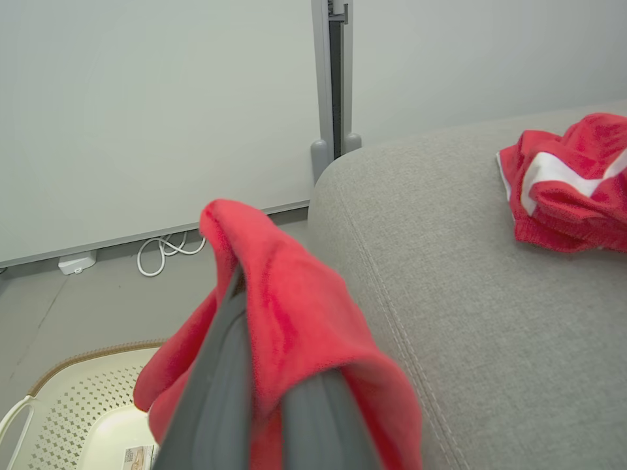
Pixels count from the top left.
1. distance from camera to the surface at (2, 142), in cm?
It's about 57 cm away.
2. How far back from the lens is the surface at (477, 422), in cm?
Depth: 19 cm.
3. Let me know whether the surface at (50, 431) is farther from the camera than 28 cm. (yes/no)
Yes.
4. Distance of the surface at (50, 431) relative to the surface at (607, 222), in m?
They're about 0.67 m apart.
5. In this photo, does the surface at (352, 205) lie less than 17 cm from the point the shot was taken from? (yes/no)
No.
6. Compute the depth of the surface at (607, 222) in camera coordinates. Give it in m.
Approximately 0.22 m.
